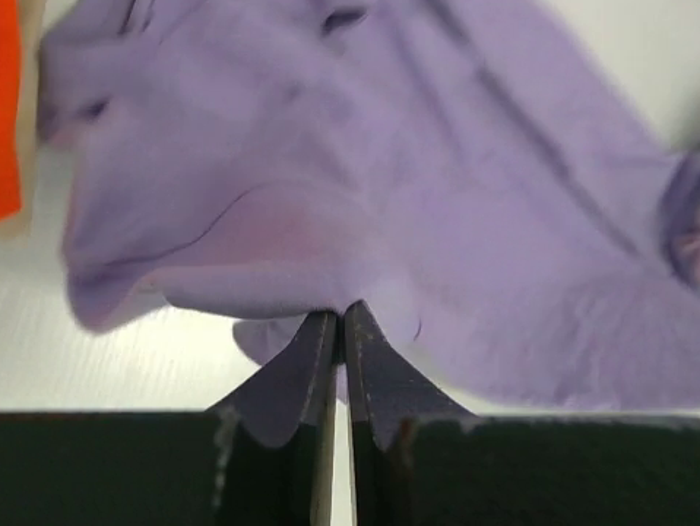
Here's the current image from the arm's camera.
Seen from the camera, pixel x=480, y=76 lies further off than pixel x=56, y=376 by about 120 mm.
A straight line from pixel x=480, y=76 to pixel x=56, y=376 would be 327 mm long.
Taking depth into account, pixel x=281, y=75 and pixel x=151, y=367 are 172 mm apart.
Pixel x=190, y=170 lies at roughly 266 mm from the camera.
